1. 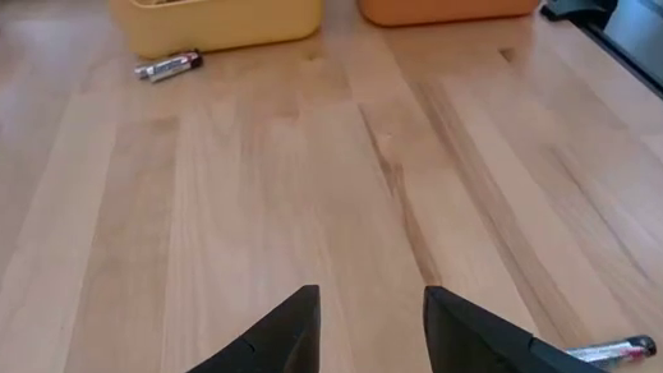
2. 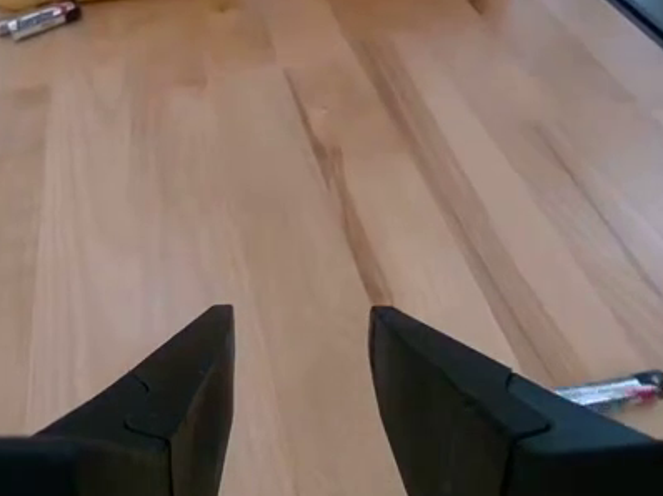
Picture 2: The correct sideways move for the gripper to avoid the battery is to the left.
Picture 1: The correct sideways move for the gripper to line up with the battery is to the right.
